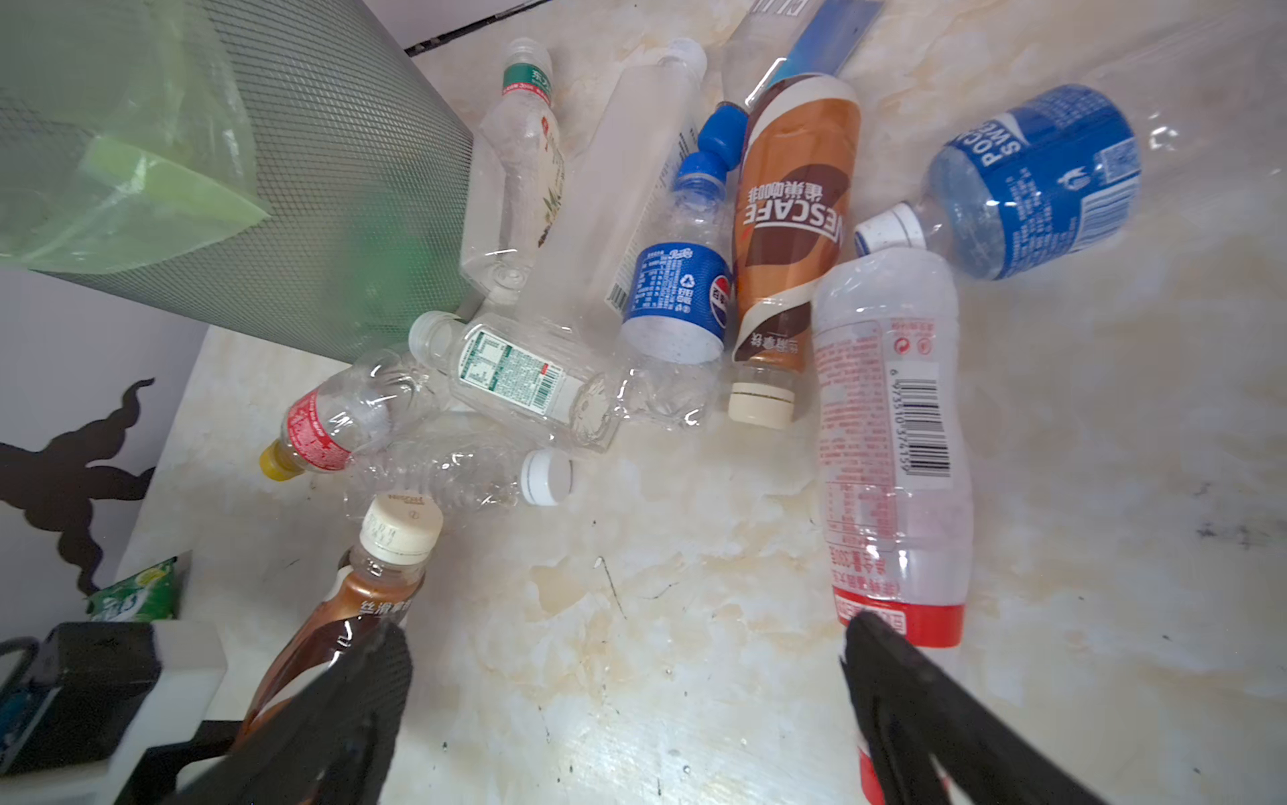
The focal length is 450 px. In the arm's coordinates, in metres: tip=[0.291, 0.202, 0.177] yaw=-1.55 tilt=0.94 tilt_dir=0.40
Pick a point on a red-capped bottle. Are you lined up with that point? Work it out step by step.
Red-capped bottle: at (891, 432)
Going straight down, the gripper lands at: (762, 599)
Error right in the picture ~ 0.066 m
Error up in the picture ~ 0.060 m
Picture right, in the arm's axes = (cos(yaw), sin(yaw)) = (cos(-1.55), sin(-1.55)) = (0.021, -1.000)
Picture up, in the arm's axes = (-sin(yaw), cos(yaw)) = (1.000, 0.021)
Move = error right * picture right + error up * picture up = 0.066 * (0.021, -1.000) + 0.060 * (1.000, 0.021) = (0.061, -0.065) m
Target = tip + move = (0.291, 0.202) + (0.061, -0.065) = (0.352, 0.137) m
Length of the move = sqrt(0.061**2 + (-0.065)**2) = 0.089 m
Lined up (within 0.02 m)? 0.089 >= 0.02, so no
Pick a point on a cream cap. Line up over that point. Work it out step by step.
Cream cap: at (402, 527)
Going straight down, the gripper lands at: (762, 599)
Error right in the picture ~ -0.142 m
Error up in the picture ~ 0.032 m
Picture right, in the arm's axes = (cos(yaw), sin(yaw)) = (cos(-1.55), sin(-1.55)) = (0.021, -1.000)
Picture up, in the arm's axes = (-sin(yaw), cos(yaw)) = (1.000, 0.021)
Move = error right * picture right + error up * picture up = -0.142 * (0.021, -1.000) + 0.032 * (1.000, 0.021) = (0.029, 0.143) m
Target = tip + move = (0.291, 0.202) + (0.029, 0.143) = (0.320, 0.345) m
Length of the move = sqrt(0.029**2 + 0.143**2) = 0.146 m
Lined up before the move (within 0.02 m)? 0.146 >= 0.02, so no
